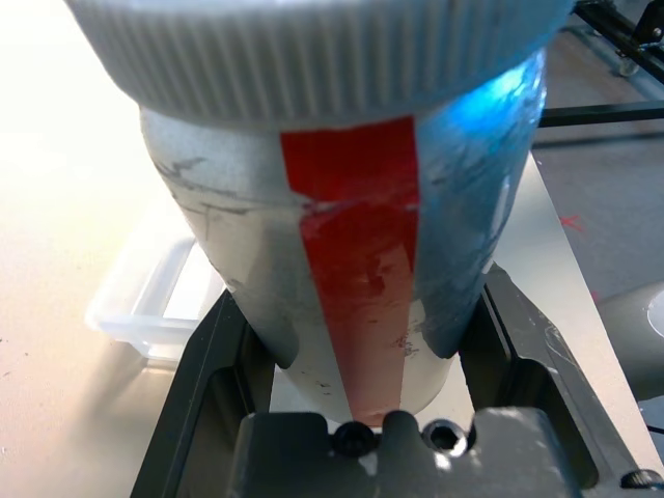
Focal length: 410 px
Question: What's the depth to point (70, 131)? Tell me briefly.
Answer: Its depth is about 33.8 centimeters.

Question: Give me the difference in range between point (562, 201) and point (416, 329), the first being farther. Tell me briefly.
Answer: Estimated 97.9 centimeters.

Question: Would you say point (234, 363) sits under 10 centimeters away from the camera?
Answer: Yes

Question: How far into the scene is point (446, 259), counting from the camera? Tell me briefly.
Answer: Depth: 6.3 centimeters.

